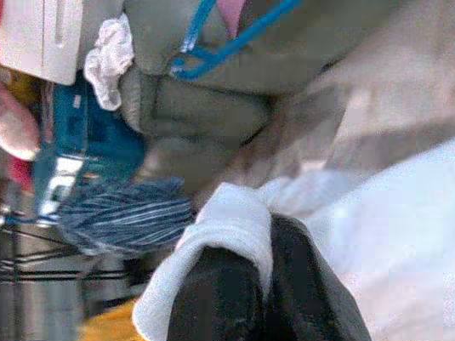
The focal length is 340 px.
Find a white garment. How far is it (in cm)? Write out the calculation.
Position in the image: (109, 59)
Endpoints: (87, 54), (129, 65)
Apparent size = √((129 - 87)² + (65 - 54)²) = 43 px
True size ≈ 11.7 cm
Distance = focal length × true size / apparent size = 340 × 11.7 / 43 = 92.5 cm
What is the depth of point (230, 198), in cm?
8.3
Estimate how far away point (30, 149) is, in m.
1.140
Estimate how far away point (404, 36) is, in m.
0.902
